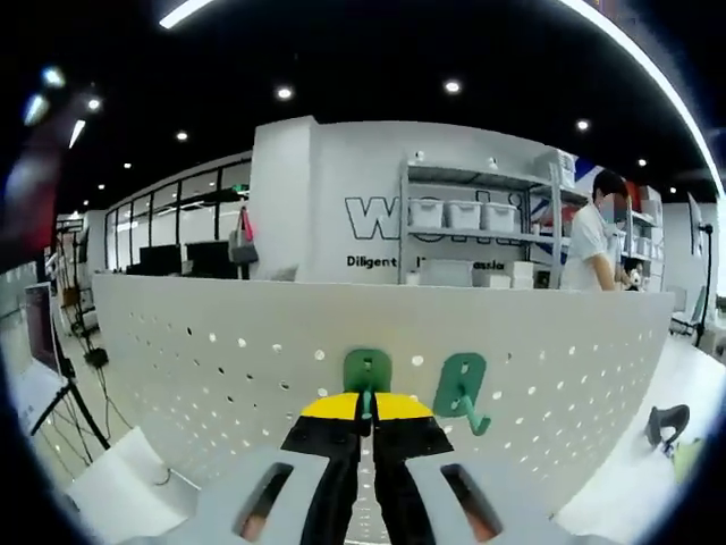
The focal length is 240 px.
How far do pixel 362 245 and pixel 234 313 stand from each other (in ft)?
8.02

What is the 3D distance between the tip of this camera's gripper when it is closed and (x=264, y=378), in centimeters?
7.6

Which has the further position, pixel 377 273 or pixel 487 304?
pixel 377 273

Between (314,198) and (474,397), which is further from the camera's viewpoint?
(314,198)

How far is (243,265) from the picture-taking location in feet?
7.73

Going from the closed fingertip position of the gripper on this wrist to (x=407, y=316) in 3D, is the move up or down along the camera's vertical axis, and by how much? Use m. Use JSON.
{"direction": "up", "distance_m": 0.038}

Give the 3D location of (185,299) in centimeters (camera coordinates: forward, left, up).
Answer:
(13.2, 12.6, -1.3)

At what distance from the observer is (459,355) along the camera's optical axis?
11.5 centimetres

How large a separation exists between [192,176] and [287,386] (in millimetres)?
4639

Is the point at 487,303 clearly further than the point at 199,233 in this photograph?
No

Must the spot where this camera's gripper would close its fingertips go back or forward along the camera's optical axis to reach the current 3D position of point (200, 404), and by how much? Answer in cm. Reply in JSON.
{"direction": "forward", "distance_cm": 2.3}

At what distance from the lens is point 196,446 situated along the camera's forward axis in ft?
0.56

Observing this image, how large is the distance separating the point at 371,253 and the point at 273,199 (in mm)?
1206

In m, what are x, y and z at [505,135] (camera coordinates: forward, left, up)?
(2.166, -1.686, 1.762)

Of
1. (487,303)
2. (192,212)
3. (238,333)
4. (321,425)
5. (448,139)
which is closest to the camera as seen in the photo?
(321,425)

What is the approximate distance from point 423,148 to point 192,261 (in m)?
3.70

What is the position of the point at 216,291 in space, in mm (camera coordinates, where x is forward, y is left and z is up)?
(127, 93, -7)

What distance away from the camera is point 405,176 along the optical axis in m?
1.78

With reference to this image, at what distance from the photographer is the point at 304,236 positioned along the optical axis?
7.637ft

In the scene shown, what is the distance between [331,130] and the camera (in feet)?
7.86

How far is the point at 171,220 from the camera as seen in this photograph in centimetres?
327.8

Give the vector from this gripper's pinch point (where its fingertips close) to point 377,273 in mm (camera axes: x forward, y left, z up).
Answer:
(2437, -100, 134)

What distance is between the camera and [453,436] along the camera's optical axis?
0.12 meters

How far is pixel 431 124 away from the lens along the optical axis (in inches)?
89.14

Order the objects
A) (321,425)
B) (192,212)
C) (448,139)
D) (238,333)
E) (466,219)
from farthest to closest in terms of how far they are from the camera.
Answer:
1. (192,212)
2. (448,139)
3. (466,219)
4. (238,333)
5. (321,425)

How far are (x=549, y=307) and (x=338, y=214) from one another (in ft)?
8.38

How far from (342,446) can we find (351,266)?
2536 mm
